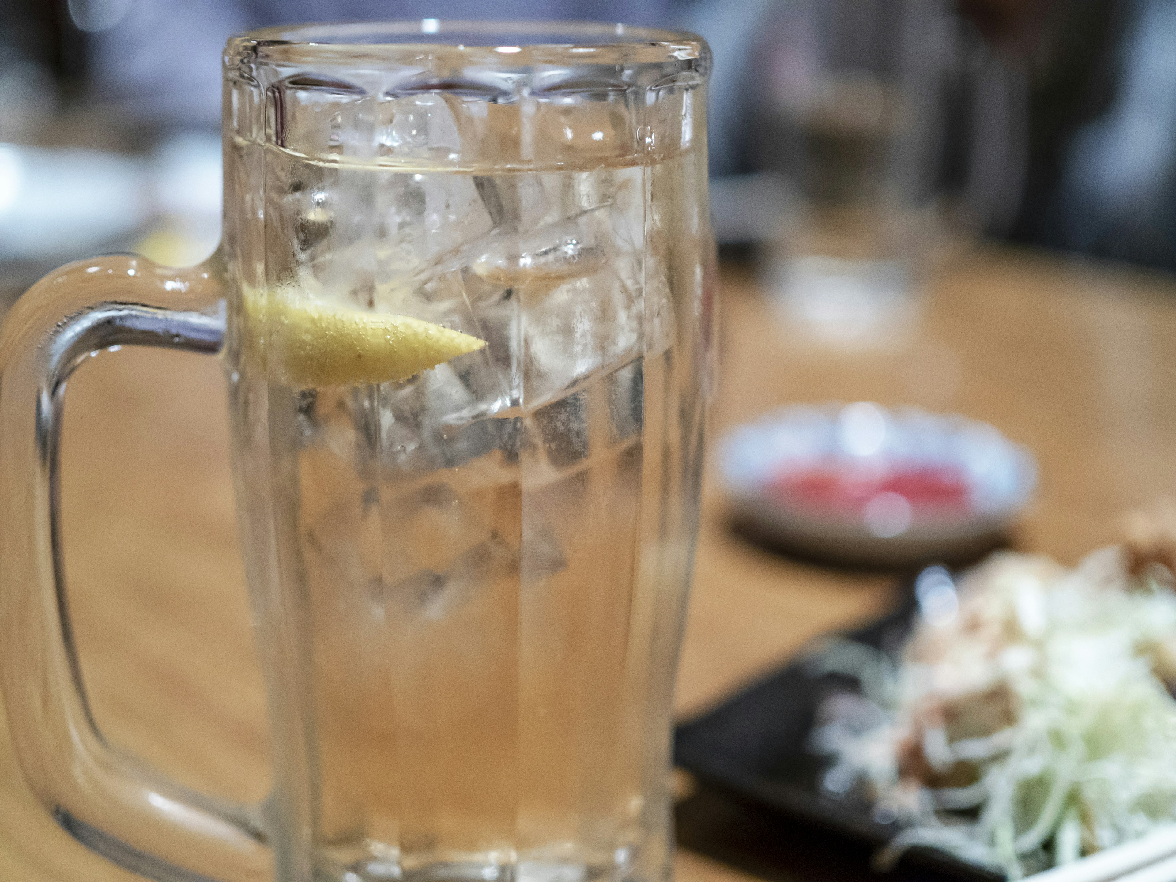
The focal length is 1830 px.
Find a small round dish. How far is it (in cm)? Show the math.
Location: (876, 484)
Edges: (721, 472), (1031, 493)
Apparent size = sqrt((1031 - 721)^2 + (493 - 472)^2) = 311 px
Real size ≈ 9.8 cm
Distance from the camera = focal length * real size / apparent size = 1830 * 9.8 / 311 = 57.7 cm
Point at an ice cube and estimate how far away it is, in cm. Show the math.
Location: (440, 552)
Edges: (399, 499), (475, 595)
Apparent size = sqrt((475 - 399)^2 + (595 - 499)^2) = 122 px
Real size ≈ 2.1 cm
Distance from the camera = focal length * real size / apparent size = 1830 * 2.1 / 122 = 31.5 cm
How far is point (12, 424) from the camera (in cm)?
30.4
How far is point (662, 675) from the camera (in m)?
0.327
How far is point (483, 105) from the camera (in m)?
0.288
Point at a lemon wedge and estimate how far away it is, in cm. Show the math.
Location: (352, 342)
Edges: (246, 312), (481, 347)
Apparent size = sqrt((481 - 246)^2 + (347 - 312)^2) = 238 px
Real size ≈ 3.9 cm
Distance from the camera = focal length * real size / apparent size = 1830 * 3.9 / 238 = 30.0 cm
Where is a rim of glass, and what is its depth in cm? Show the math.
Location: (476, 36)
Edges: (233, 36), (706, 44)
Apparent size = sqrt((706 - 233)^2 + (44 - 36)^2) = 473 px
Real size ≈ 8.4 cm
Distance from the camera = focal length * real size / apparent size = 1830 * 8.4 / 473 = 32.5 cm
